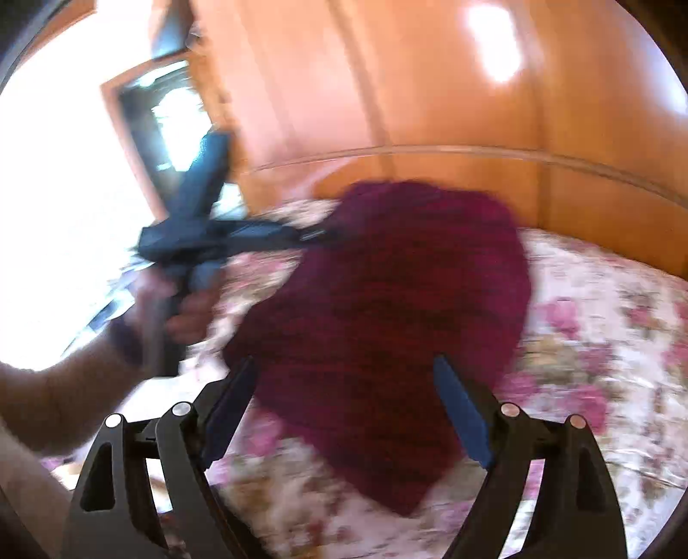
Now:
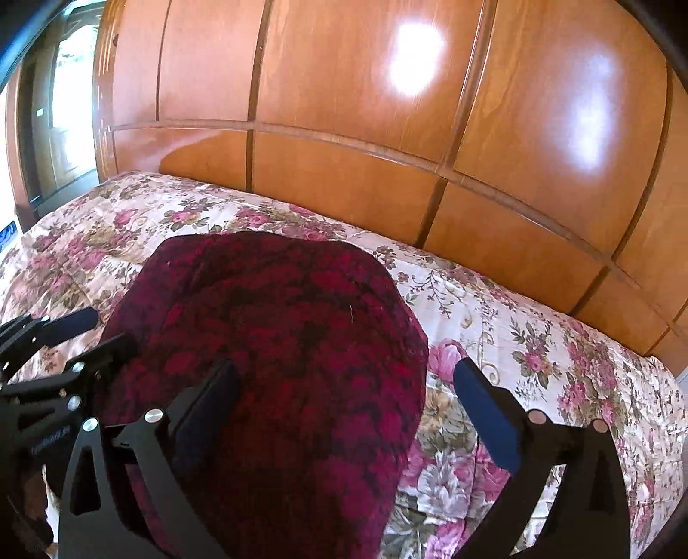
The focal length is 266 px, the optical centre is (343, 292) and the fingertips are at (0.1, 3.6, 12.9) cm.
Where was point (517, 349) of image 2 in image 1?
[625, 305]
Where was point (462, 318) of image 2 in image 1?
[574, 279]
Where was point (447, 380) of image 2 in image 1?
[558, 328]
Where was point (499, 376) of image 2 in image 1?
[606, 327]
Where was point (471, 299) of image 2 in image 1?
[584, 264]
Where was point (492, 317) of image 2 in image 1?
[602, 278]
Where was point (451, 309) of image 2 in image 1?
[565, 273]
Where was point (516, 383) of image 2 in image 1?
[622, 333]
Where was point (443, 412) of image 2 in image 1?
[555, 352]
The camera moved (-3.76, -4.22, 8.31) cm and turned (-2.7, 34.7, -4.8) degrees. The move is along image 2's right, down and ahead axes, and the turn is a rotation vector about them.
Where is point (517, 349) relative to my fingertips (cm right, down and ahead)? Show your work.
Match in image 1: (625, 305)
Lens distortion: too large to triangulate
Depth by eye ≈ 27.6 cm
Right of the camera ≈ 21.9 cm
Down from the camera ≈ 7.3 cm
From the fingertips = (right, down, depth) − fingertips = (21.9, 7.3, 27.6) − (0.1, 3.6, 12.9) = (21.8, 3.7, 14.7) cm
Would the fingertips close on that exact spot? no
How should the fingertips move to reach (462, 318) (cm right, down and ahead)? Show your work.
Match in image 1: (574, 279)
Lens distortion: too large to triangulate
Depth by eye ≈ 30.2 cm
Right of the camera ≈ 14.6 cm
Down from the camera ≈ 3.2 cm
From the fingertips = (right, down, depth) − fingertips = (14.6, 3.2, 30.2) − (0.1, 3.6, 12.9) = (14.5, -0.4, 17.3) cm
Would the fingertips close on that exact spot? no
